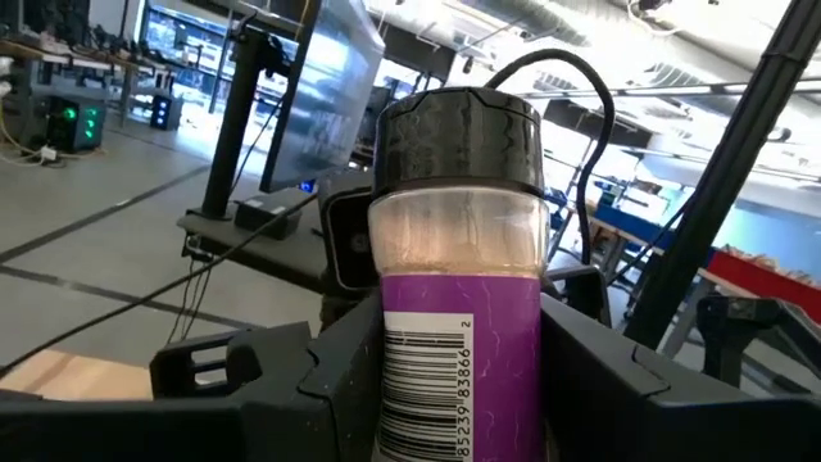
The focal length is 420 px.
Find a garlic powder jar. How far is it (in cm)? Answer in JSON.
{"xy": [458, 282], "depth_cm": 8.6}
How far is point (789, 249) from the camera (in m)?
4.123
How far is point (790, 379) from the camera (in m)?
2.991
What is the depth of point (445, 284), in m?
0.086
